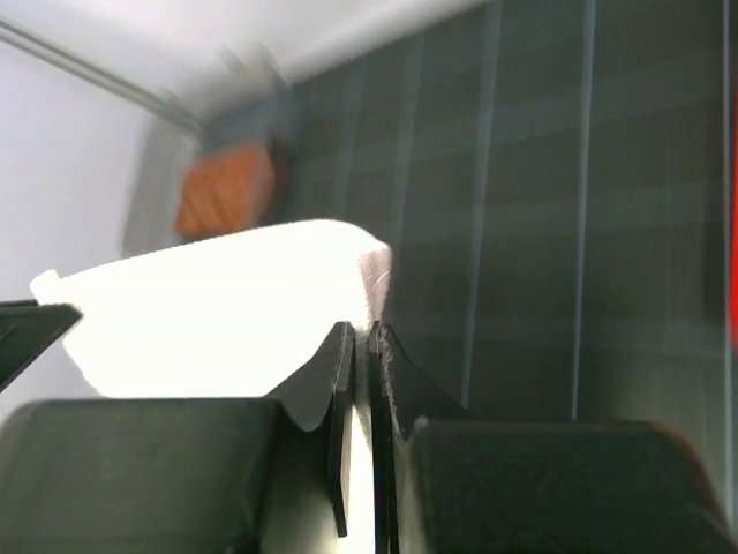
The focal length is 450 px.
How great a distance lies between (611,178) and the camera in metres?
0.409

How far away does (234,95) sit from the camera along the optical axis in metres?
0.770

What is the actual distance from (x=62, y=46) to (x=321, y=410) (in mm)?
959

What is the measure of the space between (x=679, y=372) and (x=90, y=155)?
0.945 metres

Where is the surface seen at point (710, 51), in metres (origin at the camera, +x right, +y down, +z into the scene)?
(0.288, -0.190, 0.379)

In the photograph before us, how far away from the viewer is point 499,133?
0.494 m

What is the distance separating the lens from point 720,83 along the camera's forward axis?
1.213 ft

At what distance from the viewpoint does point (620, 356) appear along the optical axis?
37.6 cm

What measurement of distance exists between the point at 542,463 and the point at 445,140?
1.778 feet

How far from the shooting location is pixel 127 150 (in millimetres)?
877

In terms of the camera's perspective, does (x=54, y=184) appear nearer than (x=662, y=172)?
No

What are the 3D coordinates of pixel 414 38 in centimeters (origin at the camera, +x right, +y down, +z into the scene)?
(5.9, -32.2, 60.8)

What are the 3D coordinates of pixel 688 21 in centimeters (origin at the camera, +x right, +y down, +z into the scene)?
(28.0, -22.4, 39.4)

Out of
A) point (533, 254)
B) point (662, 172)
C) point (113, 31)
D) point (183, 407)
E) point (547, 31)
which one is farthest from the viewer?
point (113, 31)

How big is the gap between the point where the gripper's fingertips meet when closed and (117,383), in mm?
252

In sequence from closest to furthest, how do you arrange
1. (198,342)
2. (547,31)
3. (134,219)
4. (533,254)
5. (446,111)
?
(198,342) < (533,254) < (547,31) < (446,111) < (134,219)

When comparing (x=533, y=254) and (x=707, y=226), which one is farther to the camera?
(x=533, y=254)

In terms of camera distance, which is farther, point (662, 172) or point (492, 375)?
point (492, 375)

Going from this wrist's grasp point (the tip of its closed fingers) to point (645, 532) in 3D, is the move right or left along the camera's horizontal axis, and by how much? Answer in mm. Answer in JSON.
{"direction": "right", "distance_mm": 21}

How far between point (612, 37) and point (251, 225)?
1.746 feet

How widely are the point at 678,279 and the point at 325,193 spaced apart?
45.1 cm

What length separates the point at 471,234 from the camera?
19.35 inches

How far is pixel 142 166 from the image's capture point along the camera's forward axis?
0.894 metres

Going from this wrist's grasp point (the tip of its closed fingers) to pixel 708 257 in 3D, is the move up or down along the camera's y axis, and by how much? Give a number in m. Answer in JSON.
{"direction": "up", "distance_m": 0.032}

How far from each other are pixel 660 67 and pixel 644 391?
0.286m

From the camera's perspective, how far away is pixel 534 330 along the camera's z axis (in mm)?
426

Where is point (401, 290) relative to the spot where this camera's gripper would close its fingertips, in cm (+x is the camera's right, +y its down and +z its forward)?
(3.9, -0.2, 38.5)
